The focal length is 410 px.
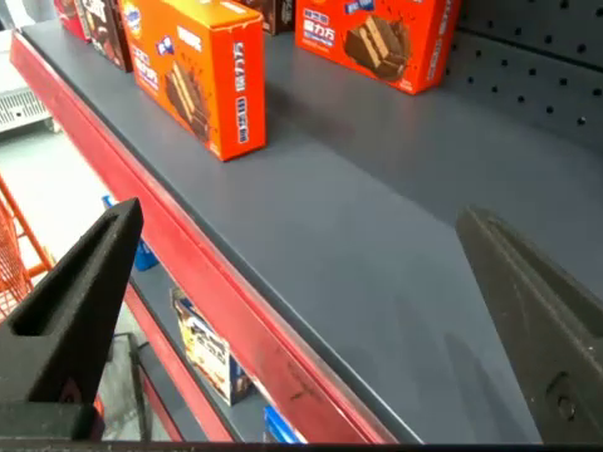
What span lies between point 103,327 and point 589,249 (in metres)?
0.302

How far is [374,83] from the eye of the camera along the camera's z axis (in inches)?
17.46

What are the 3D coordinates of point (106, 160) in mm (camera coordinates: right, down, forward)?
(-182, -61, 371)

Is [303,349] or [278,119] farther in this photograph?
[278,119]

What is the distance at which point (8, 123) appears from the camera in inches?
64.44

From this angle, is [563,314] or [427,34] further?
[427,34]

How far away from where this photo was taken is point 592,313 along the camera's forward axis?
8.7 cm

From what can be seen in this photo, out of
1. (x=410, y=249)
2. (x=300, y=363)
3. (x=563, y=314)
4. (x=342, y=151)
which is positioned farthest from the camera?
(x=342, y=151)

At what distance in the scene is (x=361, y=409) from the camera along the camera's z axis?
0.202m

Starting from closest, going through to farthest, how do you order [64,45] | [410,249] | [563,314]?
[563,314]
[410,249]
[64,45]

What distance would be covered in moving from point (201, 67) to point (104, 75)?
0.209 meters

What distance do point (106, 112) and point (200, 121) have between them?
118mm

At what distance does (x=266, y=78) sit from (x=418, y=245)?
0.873ft

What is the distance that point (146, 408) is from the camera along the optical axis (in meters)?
0.985

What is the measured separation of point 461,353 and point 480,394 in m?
0.022

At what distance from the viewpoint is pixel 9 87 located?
1586 millimetres

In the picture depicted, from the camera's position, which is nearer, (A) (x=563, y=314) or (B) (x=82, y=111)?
(A) (x=563, y=314)

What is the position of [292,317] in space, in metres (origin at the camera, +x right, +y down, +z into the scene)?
(-0.006, 0.053, 0.237)

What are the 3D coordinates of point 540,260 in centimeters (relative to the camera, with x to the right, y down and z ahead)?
(5.5, 0.8, 9.8)

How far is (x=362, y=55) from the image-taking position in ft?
1.502

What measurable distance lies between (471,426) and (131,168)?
29.5 centimetres

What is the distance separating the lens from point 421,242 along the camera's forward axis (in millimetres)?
279

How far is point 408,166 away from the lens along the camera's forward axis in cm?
33.9
